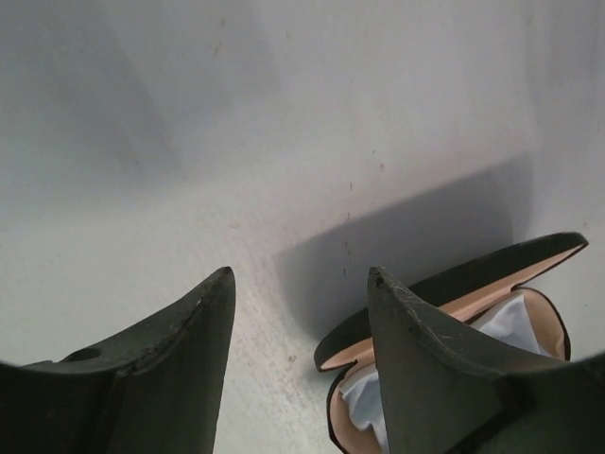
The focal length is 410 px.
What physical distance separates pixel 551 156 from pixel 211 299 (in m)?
0.222

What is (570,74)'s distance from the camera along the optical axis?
21.9 cm

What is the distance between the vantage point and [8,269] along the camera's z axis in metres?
0.157

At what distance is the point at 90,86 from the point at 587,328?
375mm

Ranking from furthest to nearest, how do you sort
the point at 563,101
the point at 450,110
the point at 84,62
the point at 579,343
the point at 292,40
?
the point at 579,343, the point at 563,101, the point at 450,110, the point at 292,40, the point at 84,62

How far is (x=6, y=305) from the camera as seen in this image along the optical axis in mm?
161

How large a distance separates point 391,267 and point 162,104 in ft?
0.466

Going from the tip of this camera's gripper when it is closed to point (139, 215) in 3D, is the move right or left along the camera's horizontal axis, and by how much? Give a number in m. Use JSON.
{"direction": "left", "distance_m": 0.066}

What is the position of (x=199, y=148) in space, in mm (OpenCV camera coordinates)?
(-42, -32, 165)

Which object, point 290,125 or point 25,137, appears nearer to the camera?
point 25,137

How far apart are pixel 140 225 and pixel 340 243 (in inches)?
3.74

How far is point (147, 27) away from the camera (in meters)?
0.144

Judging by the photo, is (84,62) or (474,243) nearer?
(84,62)

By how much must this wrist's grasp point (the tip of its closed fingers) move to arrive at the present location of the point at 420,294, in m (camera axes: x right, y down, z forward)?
(0.056, 0.014, 0.042)

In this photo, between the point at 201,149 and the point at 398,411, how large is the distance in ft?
0.396

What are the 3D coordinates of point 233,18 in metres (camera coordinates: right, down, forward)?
(-0.026, -0.078, 0.153)

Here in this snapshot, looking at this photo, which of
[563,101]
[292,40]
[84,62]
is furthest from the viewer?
[563,101]

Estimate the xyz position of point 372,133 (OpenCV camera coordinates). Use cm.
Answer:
(3.3, -4.4, 19.0)

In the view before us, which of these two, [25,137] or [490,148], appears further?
[490,148]

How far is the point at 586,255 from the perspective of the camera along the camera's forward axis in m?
0.285

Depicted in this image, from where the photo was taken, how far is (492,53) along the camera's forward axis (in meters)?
0.197

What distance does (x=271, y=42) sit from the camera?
16.0 centimetres

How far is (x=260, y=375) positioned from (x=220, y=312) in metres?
0.113

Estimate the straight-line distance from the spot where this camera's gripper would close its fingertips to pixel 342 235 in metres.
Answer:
0.061

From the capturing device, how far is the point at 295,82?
16.9 centimetres

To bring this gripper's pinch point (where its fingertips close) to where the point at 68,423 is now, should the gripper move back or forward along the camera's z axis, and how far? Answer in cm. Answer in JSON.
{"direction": "back", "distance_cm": 9.9}

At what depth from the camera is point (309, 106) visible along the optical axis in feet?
0.574
